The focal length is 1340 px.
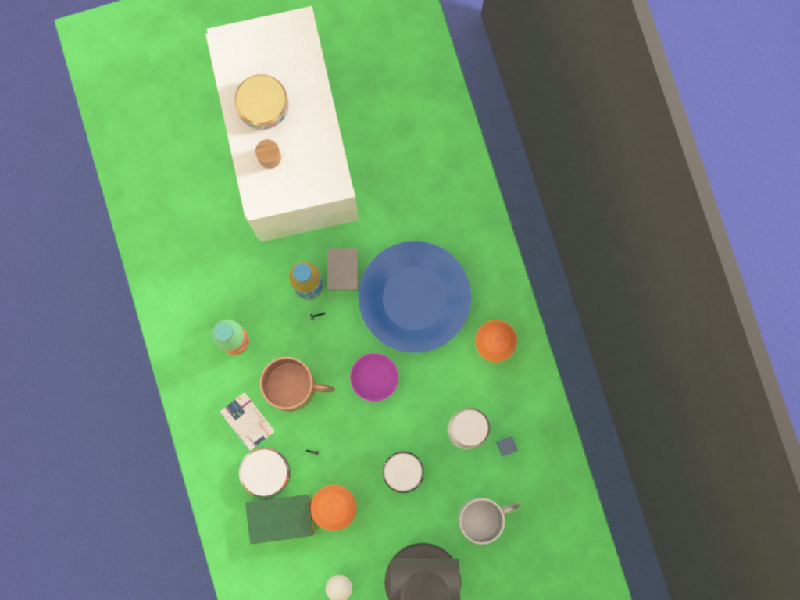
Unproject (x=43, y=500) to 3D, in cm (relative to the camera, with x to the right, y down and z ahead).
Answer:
(-79.6, 44.7, 298.4)

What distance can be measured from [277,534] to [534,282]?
3.434ft

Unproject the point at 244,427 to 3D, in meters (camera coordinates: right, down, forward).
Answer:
(-0.267, 0.220, 2.303)

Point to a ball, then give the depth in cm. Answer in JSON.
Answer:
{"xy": [338, 587], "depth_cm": 222.5}

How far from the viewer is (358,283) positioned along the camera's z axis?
2.336m

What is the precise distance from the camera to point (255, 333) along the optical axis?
7.628 ft

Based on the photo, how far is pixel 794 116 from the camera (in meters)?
3.099

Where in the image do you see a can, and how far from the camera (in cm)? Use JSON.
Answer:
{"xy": [469, 428], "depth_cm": 218.2}

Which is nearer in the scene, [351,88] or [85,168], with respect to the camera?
[351,88]

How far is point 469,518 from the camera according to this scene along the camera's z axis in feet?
7.480

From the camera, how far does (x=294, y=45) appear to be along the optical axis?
2187 millimetres

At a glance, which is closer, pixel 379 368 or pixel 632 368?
pixel 379 368

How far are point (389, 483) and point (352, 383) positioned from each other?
19.8 centimetres

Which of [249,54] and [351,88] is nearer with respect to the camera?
[249,54]

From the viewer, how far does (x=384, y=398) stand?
2290mm

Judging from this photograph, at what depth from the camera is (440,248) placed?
232.0 centimetres

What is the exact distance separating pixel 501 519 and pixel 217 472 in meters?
0.491

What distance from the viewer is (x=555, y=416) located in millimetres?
2306

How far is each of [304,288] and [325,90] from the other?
32.7cm
